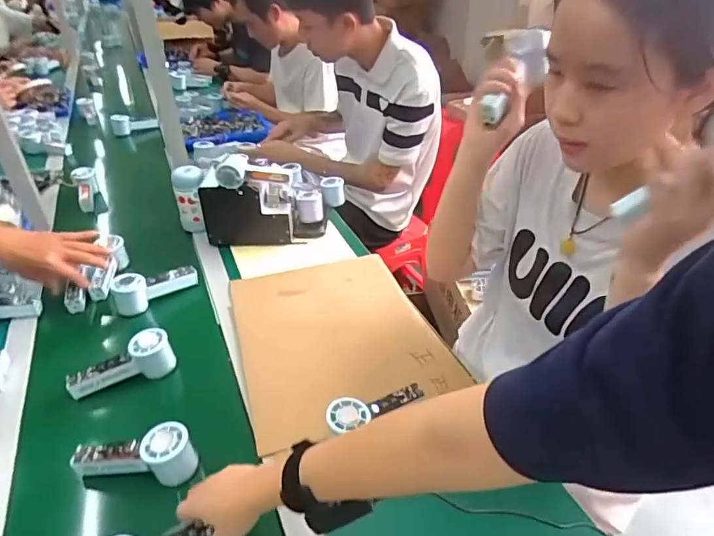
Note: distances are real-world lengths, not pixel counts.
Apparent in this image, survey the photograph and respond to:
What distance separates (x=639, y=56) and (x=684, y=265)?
0.332 meters

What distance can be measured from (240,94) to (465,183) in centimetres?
123.2

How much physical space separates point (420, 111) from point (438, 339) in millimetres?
679

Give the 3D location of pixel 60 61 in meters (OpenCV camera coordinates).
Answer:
(-1.359, -0.948, 2.218)

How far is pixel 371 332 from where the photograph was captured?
826mm

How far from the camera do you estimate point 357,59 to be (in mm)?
1296

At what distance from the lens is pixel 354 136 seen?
146.0 centimetres

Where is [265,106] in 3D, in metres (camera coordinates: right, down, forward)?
(-0.340, -0.596, 1.791)

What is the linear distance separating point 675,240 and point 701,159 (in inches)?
3.10

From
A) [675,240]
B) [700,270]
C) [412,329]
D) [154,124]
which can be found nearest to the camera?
[700,270]

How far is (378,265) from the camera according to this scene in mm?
986

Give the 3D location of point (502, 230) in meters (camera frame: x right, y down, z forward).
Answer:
(0.226, -0.058, 0.751)

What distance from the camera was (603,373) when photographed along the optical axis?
253mm

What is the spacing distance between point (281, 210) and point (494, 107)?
533mm

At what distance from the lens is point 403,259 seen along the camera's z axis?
1.576 metres

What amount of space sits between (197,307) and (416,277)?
104.7 centimetres

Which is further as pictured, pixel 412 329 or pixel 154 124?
pixel 154 124

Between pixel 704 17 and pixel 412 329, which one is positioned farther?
pixel 412 329

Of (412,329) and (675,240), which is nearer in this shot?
(675,240)

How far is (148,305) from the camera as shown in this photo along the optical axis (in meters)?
0.913

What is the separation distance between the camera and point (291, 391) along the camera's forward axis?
2.241 feet

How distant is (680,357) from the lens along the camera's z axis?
0.699ft

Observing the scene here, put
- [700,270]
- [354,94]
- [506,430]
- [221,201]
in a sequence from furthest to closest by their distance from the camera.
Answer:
[354,94] → [221,201] → [506,430] → [700,270]
